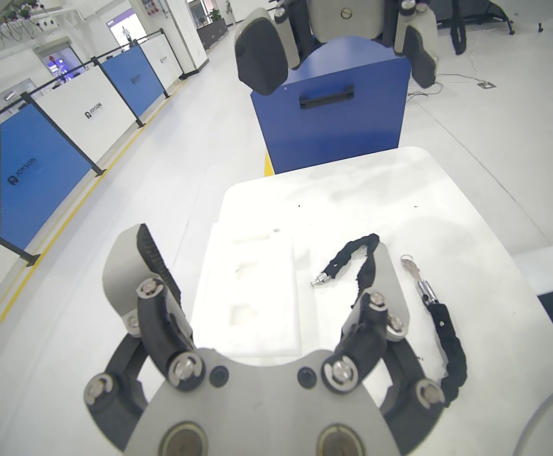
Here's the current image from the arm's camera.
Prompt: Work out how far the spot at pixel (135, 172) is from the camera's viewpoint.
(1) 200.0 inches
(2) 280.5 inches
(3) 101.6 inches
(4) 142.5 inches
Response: 3

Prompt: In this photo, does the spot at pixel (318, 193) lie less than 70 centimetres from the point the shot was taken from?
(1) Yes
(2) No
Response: 1

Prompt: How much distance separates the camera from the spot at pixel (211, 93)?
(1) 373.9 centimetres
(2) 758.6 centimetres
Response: 1

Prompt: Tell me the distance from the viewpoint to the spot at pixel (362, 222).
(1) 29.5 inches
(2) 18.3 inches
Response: 2

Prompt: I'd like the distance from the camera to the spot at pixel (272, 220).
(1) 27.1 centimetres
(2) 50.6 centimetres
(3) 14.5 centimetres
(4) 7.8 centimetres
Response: 2

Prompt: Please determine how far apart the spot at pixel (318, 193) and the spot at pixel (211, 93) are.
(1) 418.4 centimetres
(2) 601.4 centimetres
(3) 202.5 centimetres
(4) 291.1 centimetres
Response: 1

